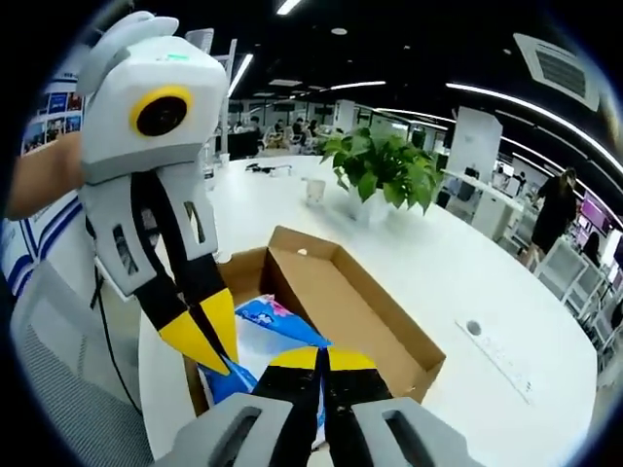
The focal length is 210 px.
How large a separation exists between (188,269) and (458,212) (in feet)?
14.24

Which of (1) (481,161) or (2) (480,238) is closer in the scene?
(2) (480,238)

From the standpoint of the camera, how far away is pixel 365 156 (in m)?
0.48

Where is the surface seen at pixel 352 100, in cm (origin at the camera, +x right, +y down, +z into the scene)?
(99.9, -468.8, 516.0)

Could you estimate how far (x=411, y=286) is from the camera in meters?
0.42

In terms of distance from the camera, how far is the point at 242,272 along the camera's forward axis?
1.079 feet

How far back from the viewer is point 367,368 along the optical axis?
0.257ft

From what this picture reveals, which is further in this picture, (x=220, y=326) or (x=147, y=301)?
(x=220, y=326)

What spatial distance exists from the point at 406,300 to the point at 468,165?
5.32 meters

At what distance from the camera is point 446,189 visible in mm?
3716

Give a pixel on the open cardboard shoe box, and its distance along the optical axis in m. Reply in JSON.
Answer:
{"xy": [364, 320], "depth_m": 0.294}

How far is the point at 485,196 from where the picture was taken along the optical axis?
83.10 inches

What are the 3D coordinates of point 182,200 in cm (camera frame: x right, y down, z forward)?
(-7.6, -2.7, 9.3)

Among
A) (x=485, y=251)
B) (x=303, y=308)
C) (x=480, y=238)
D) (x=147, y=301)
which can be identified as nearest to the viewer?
(x=147, y=301)

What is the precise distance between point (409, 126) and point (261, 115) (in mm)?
4524

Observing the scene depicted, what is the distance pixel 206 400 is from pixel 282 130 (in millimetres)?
6640

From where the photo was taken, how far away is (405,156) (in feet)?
1.57

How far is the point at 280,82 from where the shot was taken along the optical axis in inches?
167.73
